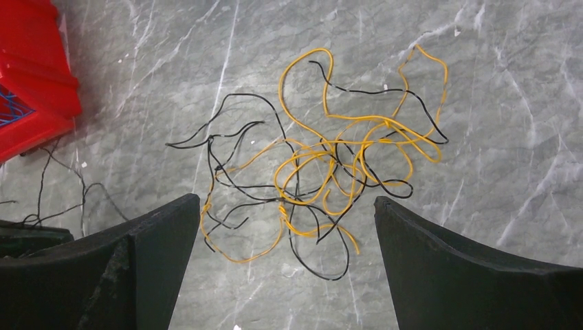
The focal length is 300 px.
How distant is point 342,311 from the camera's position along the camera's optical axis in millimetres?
264

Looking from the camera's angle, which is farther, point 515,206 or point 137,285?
point 515,206

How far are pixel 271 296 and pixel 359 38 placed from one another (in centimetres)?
24.9

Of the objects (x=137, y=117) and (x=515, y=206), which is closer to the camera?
(x=515, y=206)

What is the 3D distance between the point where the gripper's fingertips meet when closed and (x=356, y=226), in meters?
0.13

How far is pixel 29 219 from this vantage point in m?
0.35

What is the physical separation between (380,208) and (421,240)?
0.05 meters

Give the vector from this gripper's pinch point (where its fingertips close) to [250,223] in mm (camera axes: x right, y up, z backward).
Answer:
(-38, -39, -136)

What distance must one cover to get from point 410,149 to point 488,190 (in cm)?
6.9

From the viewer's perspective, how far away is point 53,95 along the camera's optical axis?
0.974 feet

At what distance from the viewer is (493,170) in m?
0.24

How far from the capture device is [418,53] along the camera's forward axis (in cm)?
25.3

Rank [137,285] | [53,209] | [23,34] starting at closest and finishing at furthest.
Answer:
1. [137,285]
2. [23,34]
3. [53,209]

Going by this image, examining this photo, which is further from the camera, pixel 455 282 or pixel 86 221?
pixel 86 221

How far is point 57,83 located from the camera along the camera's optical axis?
0.31m

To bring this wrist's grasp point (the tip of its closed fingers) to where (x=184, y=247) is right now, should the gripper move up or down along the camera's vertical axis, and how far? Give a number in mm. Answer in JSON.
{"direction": "down", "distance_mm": 18}

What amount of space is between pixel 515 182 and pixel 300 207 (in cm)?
17.7

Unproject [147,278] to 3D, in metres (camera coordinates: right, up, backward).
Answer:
(-0.049, -0.038, -0.098)

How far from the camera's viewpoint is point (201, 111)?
0.30 meters

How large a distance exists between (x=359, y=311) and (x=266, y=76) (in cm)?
22.9

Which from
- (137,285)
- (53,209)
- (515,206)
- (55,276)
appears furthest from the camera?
(53,209)

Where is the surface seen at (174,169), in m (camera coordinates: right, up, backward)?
(-0.125, -0.006, -0.305)

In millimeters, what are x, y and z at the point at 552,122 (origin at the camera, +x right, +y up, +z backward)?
(199, 32, -230)

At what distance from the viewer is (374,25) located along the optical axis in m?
0.26

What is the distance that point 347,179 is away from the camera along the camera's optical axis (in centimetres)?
26.5

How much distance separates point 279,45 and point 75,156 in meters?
0.26

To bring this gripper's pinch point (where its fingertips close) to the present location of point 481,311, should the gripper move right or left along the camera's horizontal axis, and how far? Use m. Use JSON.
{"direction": "right", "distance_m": 0.045}
